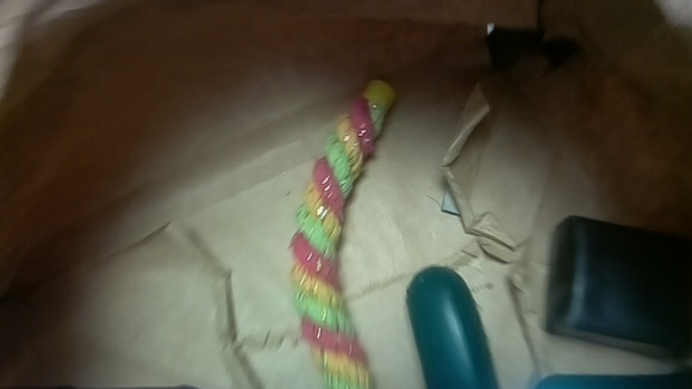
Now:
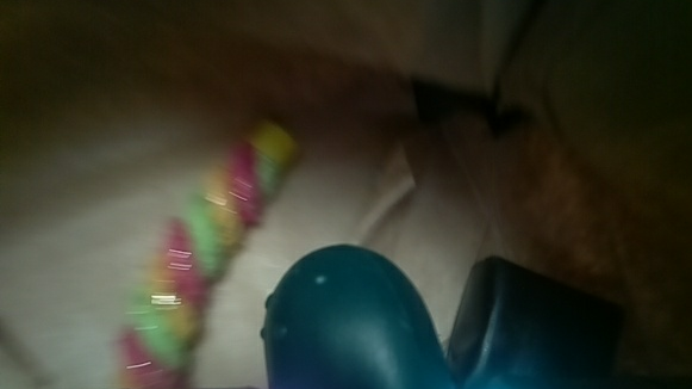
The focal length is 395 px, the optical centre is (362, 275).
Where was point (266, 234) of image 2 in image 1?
[378, 164]
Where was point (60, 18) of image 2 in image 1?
[245, 17]
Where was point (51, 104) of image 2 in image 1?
[234, 80]
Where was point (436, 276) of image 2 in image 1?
[515, 189]
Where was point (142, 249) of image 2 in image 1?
[293, 181]
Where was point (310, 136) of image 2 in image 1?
[408, 90]
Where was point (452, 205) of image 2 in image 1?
[525, 132]
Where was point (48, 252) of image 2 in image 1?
[231, 186]
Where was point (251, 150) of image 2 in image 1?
[366, 102]
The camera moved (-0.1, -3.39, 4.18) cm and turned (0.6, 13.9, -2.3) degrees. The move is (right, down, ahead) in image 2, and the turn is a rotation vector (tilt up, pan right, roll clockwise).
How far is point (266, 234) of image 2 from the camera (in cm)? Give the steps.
In image 1: (378, 164)
Lens distortion: small
Corrected for the turn = (378, 164) rotated by (-0.6, -13.9, 2.3) degrees = (286, 165)
Shift in y = 165 - 234 = -69 px
Pixels from centre = 165 - 275 = -110 px
Depth = (focal length · move down - pixels from centre · move ahead) / shift = (395 · (-3.39) - (-110) · 4.18) / (-69) = (-1339.05 - (-459.8)) / (-69) = -879.25 / (-69) = 12.7 cm
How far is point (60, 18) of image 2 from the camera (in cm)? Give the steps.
In image 1: (245, 17)
Lens distortion: too large to triangulate
Depth by eye ≈ 7.7 cm
